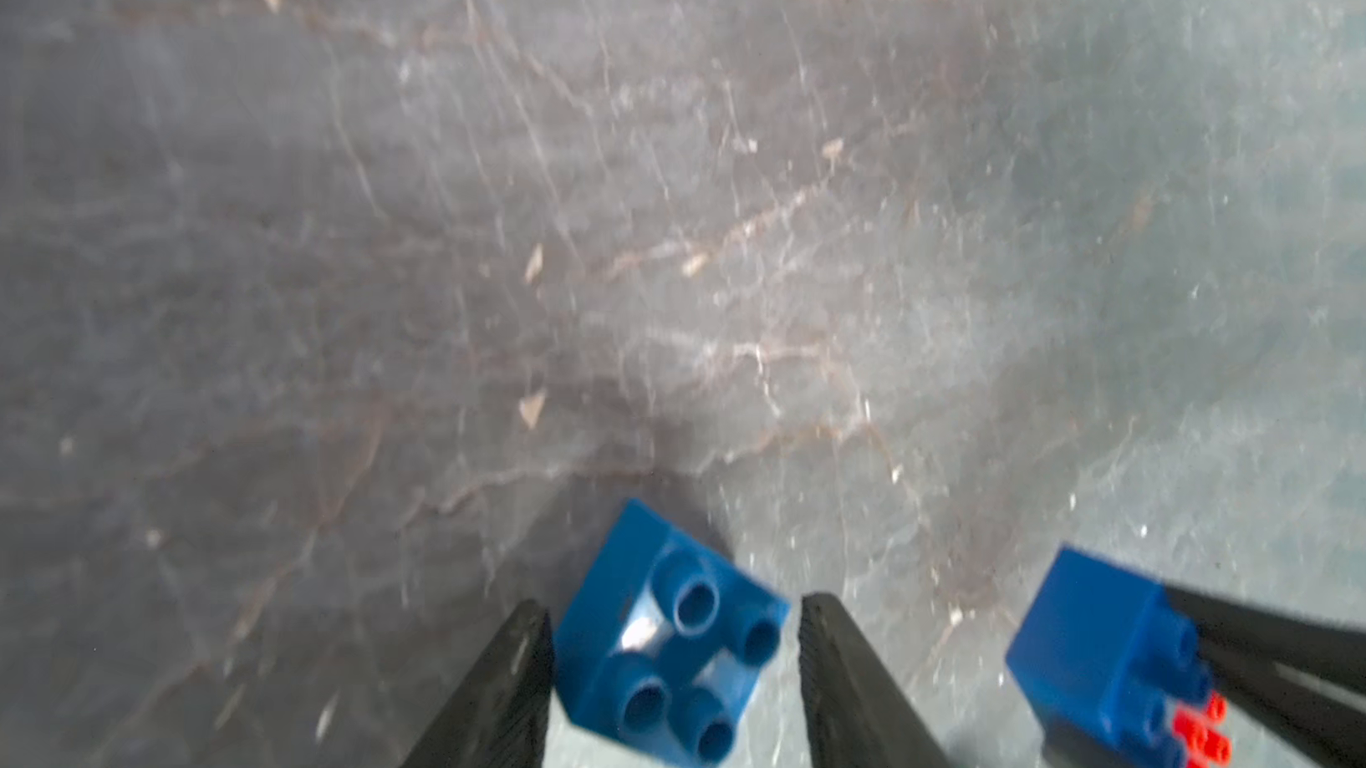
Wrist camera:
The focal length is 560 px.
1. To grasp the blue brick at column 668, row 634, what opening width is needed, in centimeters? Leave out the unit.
3.7
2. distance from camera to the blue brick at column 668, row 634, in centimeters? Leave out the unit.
9.9
